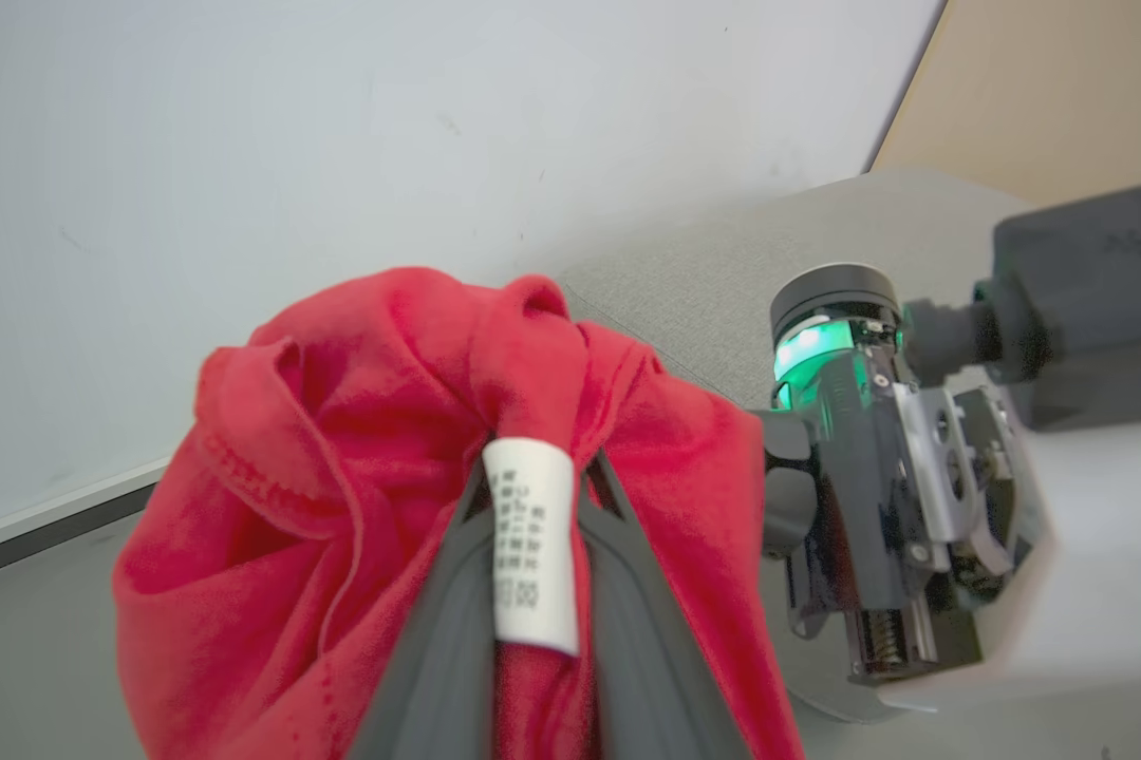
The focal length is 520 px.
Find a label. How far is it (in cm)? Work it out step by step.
Position in the image: (530, 549)
Edges: (528, 438), (533, 646)
Span in the image = sqrt((533 - 528)^2 + (646 - 438)^2) = 208 px
Real span: about 3.0 cm
Depth = focal length * real span / span in the image = 520 * 3.0 / 208 = 7.5 cm
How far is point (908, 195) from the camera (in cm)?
77.0
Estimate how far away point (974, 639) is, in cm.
11.2
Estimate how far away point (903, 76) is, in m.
1.342
